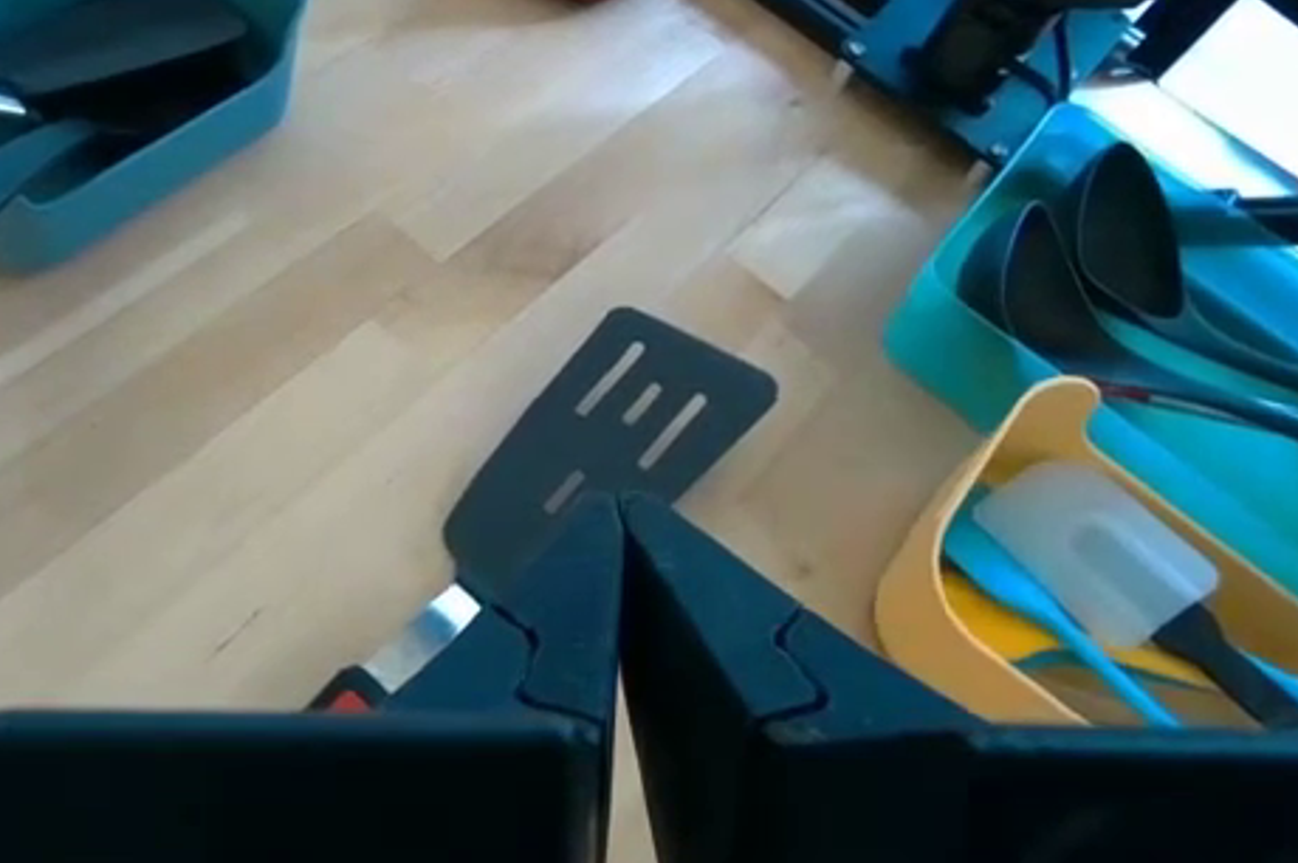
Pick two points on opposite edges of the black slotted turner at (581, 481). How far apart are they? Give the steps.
Actual size: about 15.1 cm
Edges: (481, 597), (704, 342)
Apparent size = sqrt((704 - 481)^2 + (597 - 342)^2) = 339 px
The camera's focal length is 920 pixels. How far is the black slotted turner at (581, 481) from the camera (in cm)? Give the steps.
Distance = focal length * actual size / apparent size = 920 * 15.1 / 339 = 41.0 cm
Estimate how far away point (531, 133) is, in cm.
52.9
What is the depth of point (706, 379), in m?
0.413
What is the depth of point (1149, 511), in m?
0.406
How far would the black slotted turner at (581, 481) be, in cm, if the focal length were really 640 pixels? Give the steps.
Distance = focal length * actual size / apparent size = 640 * 15.1 / 339 = 28.5 cm
